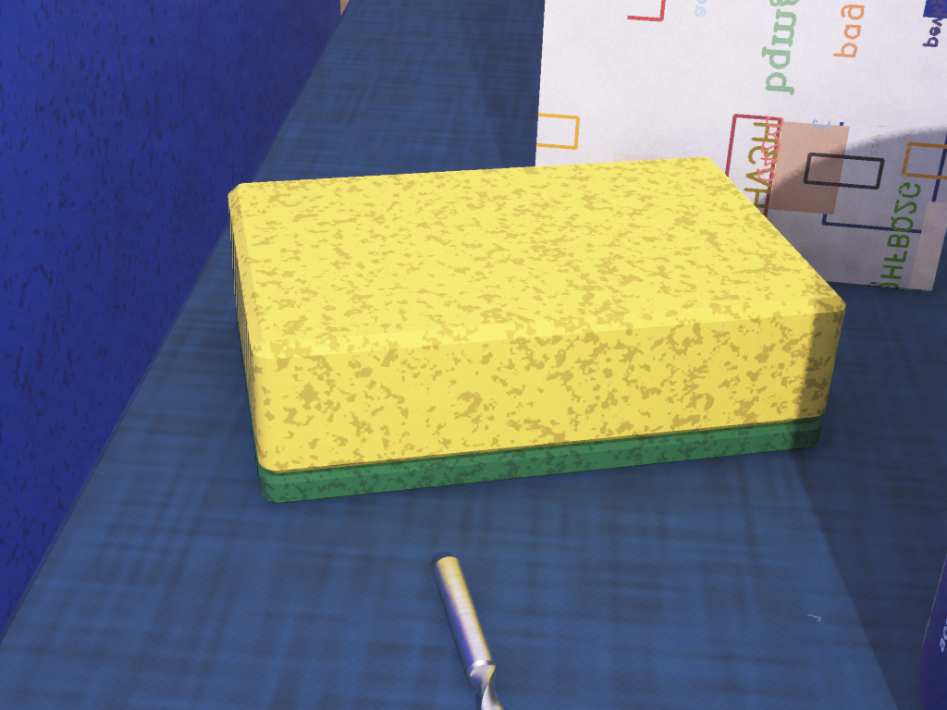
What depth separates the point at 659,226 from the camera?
0.269 meters

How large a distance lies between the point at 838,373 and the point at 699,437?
0.160ft

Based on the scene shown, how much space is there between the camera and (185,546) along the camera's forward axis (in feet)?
0.755

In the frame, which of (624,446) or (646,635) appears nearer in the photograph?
(646,635)

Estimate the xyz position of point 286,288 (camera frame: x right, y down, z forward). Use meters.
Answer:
(-0.034, -0.012, 0.241)

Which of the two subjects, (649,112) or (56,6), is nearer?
(649,112)

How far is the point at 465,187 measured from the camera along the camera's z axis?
28.2 cm

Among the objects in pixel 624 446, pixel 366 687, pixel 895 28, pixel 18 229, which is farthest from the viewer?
pixel 18 229

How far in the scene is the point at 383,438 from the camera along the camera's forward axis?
0.779 ft

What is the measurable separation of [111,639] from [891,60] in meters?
0.200

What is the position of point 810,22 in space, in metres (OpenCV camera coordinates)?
(0.073, -0.072, 0.291)

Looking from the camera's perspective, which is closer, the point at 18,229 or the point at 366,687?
the point at 366,687

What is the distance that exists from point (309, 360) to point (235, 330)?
7.2 centimetres

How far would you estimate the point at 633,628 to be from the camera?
8.51 inches

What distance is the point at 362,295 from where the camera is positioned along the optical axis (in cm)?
24.0

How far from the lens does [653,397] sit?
246 mm

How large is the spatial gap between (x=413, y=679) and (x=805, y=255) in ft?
0.527

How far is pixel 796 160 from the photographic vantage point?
30.7 centimetres

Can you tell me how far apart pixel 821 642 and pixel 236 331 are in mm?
142

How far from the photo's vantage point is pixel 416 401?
23.5cm

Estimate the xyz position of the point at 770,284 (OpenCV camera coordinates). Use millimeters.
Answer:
(55, -13, 249)

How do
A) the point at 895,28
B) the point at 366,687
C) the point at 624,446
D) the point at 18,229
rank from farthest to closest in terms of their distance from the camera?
the point at 18,229 > the point at 895,28 > the point at 624,446 > the point at 366,687

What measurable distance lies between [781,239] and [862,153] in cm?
5.2
